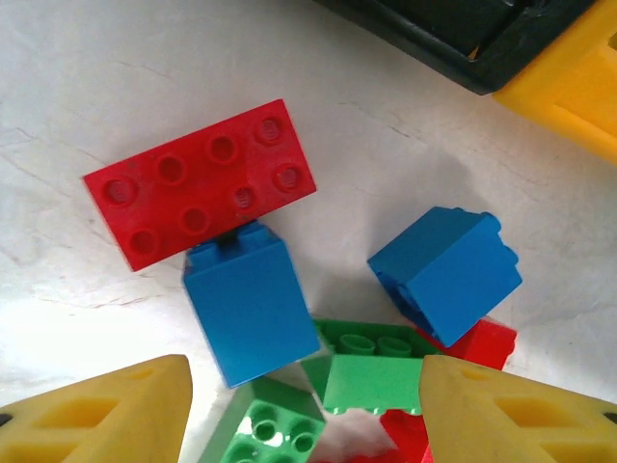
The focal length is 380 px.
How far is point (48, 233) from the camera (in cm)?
12.3
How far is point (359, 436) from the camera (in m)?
0.169
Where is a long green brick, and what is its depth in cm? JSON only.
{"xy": [273, 423], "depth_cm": 13.1}
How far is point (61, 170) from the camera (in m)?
0.121
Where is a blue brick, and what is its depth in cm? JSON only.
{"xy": [241, 282], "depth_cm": 11.1}
